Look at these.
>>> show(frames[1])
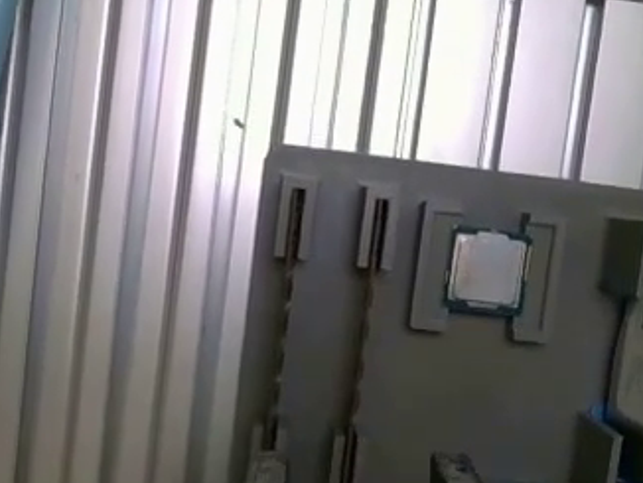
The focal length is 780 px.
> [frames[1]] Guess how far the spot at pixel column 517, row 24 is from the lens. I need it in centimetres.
36.2
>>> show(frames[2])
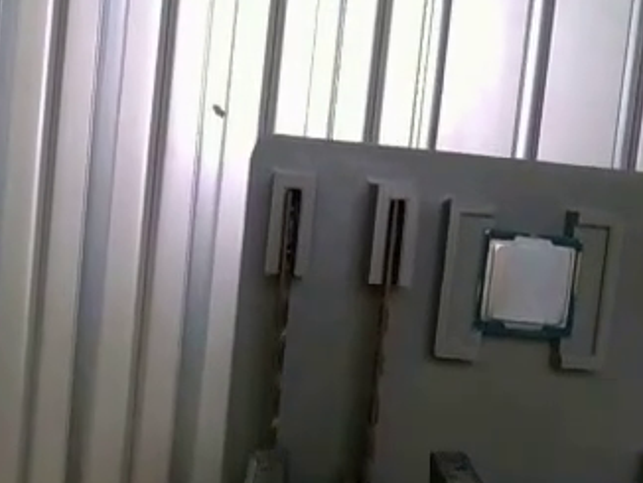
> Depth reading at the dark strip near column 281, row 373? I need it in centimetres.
29.0
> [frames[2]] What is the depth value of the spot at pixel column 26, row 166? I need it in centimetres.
28.8
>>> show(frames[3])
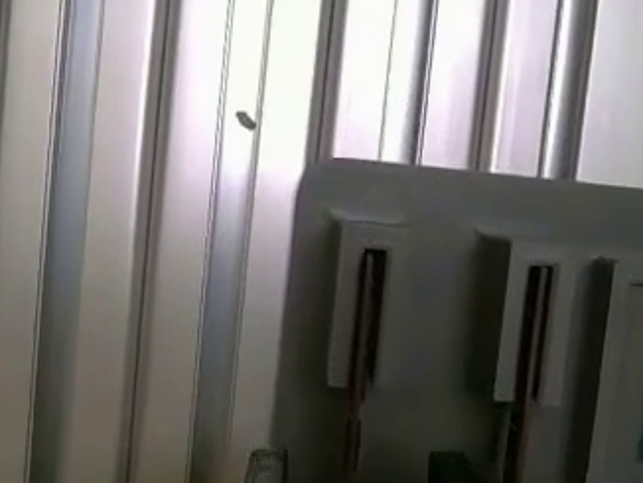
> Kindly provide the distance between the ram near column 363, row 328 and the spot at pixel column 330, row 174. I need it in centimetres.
3.9
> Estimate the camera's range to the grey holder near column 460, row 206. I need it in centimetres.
18.5
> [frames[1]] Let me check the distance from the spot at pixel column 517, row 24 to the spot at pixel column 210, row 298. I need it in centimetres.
19.0
